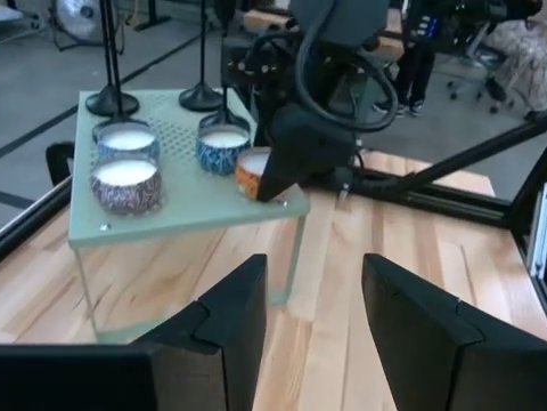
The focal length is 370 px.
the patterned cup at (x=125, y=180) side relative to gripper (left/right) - left
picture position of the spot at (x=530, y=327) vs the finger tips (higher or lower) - lower
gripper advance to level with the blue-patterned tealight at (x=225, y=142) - 31 cm
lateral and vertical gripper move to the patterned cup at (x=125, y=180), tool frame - left: 15 cm, down: 3 cm
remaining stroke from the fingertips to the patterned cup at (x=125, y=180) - 22 cm
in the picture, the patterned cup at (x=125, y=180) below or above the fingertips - above
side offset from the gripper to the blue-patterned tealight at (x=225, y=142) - left: 8 cm
